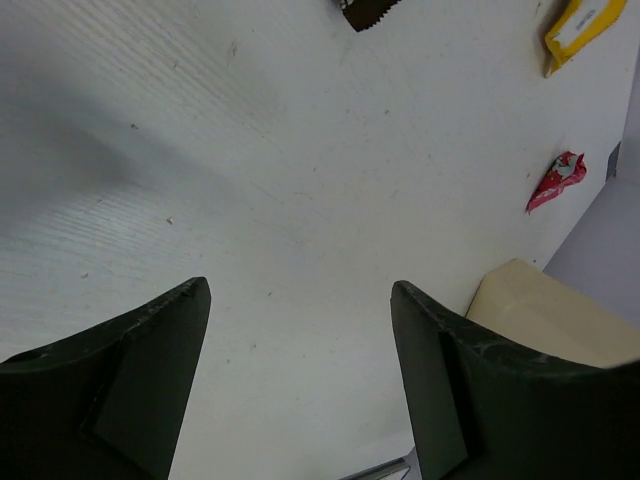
front-most of pixel <68, 56>, pixel <87, 320> = pixel <68, 56>
sensor-to-pixel <474, 266> distance (millimetres) = 491
camera depth of pixel <82, 231> (millimetres) = 161
point-to-point distance pixel <474, 266>–pixel <102, 306> (millimetres) = 431
distance camera to pixel <144, 354> (millimetres) = 95
pixel <95, 440> depth from viewpoint (millimetres) = 74
pixel <102, 306> distance from lens (millimetres) = 184
